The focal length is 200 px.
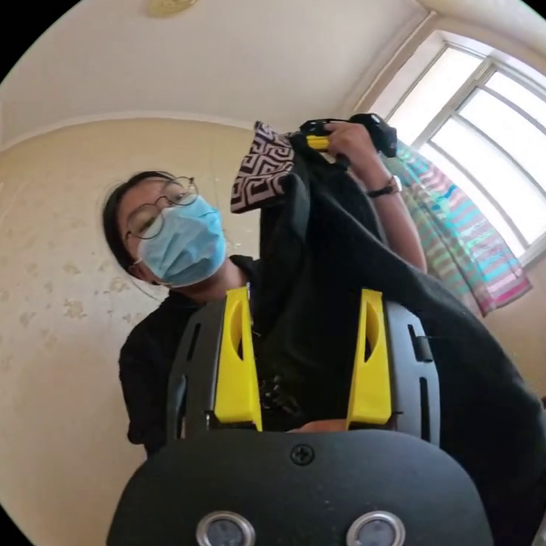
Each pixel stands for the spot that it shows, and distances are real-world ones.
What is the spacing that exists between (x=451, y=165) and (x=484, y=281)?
1.005 meters

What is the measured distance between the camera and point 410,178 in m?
1.189

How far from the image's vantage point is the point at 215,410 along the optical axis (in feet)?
0.192

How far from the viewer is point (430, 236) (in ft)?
3.230

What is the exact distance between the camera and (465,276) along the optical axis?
2.596 ft

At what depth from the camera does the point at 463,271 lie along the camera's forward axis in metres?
0.808

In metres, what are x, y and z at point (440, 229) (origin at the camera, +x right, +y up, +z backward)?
(0.991, 0.293, -0.967)

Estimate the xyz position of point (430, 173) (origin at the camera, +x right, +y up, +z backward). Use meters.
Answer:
(1.039, 0.725, -1.064)

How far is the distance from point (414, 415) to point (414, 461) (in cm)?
1.9

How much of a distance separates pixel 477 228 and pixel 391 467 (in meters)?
1.405

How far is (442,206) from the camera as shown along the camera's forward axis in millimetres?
986

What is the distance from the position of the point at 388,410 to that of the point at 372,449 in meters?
0.019

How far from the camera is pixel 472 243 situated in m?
0.814

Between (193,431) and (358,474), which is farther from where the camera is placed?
(193,431)

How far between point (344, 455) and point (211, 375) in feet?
0.176

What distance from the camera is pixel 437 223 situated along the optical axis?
3.253ft

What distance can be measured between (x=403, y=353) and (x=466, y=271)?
1.222m

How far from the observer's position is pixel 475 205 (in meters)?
0.810

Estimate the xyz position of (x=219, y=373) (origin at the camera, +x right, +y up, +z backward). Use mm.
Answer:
(-21, -37, -71)
